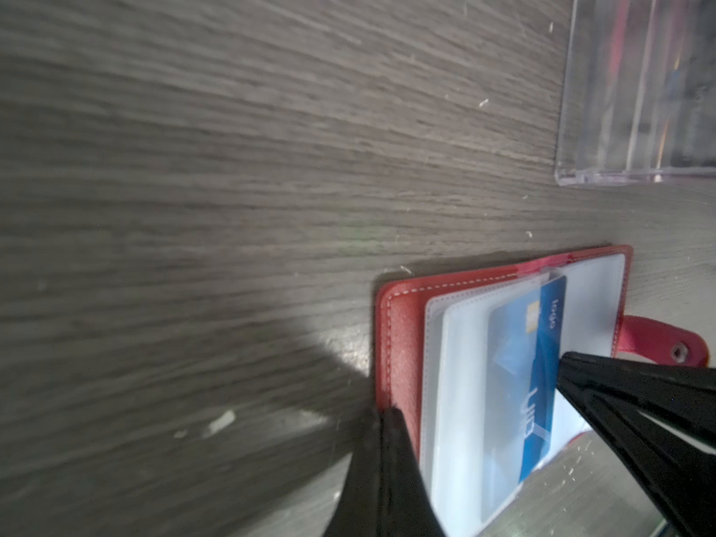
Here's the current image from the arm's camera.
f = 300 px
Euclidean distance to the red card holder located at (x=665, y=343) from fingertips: 156 millimetres.
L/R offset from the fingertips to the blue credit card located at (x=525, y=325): 61 millimetres to the right.
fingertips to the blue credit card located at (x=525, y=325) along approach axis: 35 millimetres.
